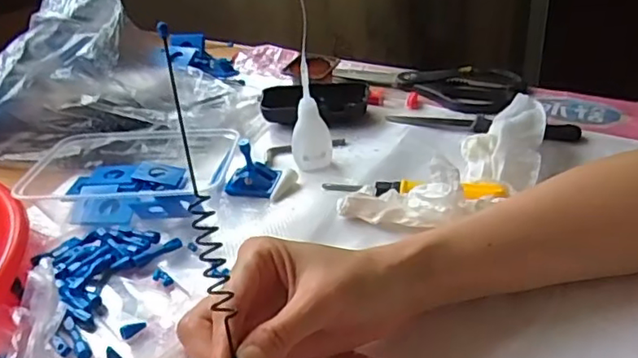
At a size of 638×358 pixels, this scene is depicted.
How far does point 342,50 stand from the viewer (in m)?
2.279

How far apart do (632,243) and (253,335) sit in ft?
0.812

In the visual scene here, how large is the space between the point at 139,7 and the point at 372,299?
3.441 ft

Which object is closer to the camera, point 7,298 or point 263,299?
point 263,299

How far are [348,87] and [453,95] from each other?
111 millimetres

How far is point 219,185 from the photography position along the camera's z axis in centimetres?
51.6

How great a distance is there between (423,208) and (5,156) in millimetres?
410

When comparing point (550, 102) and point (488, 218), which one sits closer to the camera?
point (488, 218)

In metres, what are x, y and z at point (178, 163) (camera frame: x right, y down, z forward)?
(-0.132, -0.015, 0.560)

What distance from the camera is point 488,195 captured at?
1.505ft

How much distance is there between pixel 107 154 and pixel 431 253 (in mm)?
340

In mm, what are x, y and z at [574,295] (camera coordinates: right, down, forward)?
(165, 75, 382)

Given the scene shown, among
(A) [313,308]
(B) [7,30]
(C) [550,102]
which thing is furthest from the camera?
(B) [7,30]

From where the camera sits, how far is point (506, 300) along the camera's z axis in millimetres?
378

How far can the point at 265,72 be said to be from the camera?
2.382 ft

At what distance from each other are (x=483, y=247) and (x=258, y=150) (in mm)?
296

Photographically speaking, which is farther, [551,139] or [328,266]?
[551,139]

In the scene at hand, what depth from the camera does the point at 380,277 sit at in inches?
12.73

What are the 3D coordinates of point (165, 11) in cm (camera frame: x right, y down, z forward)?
(-32.1, -35.0, 124.4)

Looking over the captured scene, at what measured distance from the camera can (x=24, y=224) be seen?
44.0cm

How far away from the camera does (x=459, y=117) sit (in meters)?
0.597

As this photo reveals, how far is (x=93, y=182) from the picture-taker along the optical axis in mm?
519

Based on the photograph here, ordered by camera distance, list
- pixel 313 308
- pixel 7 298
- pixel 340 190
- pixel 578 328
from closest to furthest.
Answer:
1. pixel 313 308
2. pixel 578 328
3. pixel 7 298
4. pixel 340 190
